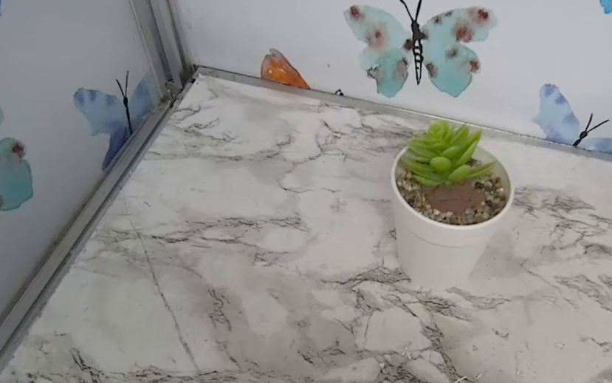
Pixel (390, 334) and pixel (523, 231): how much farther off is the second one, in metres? 0.063m
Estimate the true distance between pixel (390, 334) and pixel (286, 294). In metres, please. 0.091m
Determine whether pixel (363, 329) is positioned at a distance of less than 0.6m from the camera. Yes
